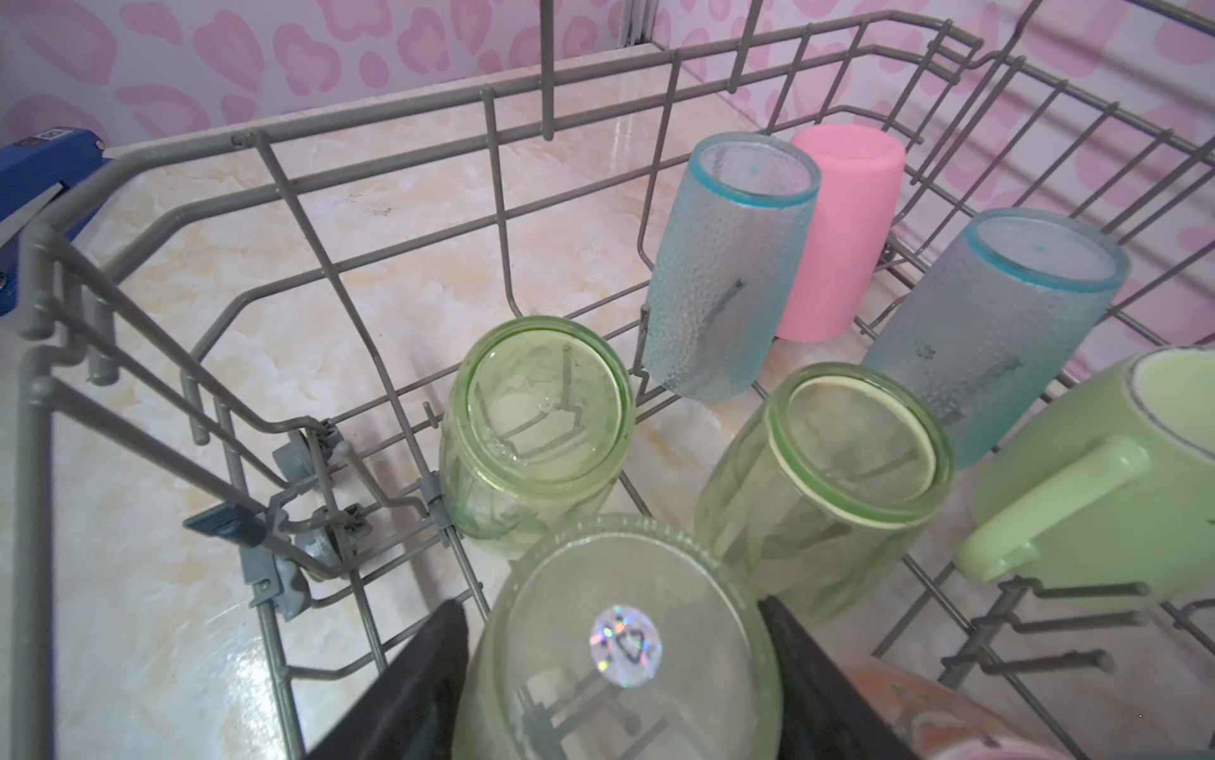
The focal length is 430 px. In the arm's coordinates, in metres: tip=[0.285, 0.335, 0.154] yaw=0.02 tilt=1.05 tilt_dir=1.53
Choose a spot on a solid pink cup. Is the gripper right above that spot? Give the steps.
Solid pink cup: at (858, 156)
Spot straight below the gripper: (599, 626)
Error right in the image ≈ 0.139 m
Error up in the image ≈ 0.205 m
Image right, in the arm's axes = (cos(yaw), sin(yaw)) = (cos(0.02), sin(0.02)) = (1.000, 0.020)
Image up, in the arm's axes = (-sin(yaw), cos(yaw)) = (-0.020, 1.000)
Move = error right · image right + error up · image up = 0.139 · (1.000, 0.020) + 0.205 · (-0.020, 1.000) = (0.135, 0.208) m
Goal = tip + move = (0.285, 0.335) + (0.135, 0.208) = (0.420, 0.543) m
Distance to move = √(0.135² + 0.208²) = 0.248 m
Lined up (within 0.02 m)? 0.248 ≥ 0.02, so no
